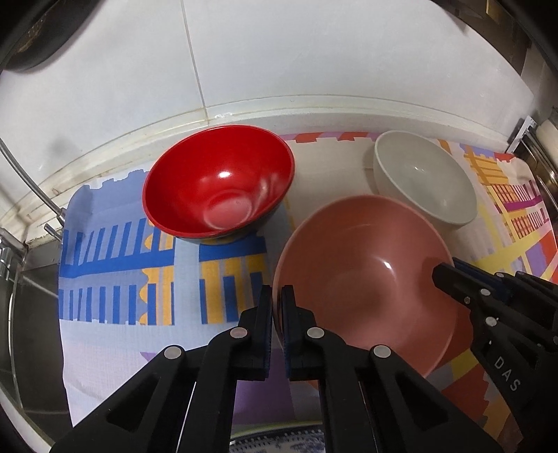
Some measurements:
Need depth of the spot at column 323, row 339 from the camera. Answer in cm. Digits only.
7.2
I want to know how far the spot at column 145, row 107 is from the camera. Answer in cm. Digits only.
18.3
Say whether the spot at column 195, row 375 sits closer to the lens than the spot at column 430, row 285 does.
yes
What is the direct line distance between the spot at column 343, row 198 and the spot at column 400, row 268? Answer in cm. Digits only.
7.1
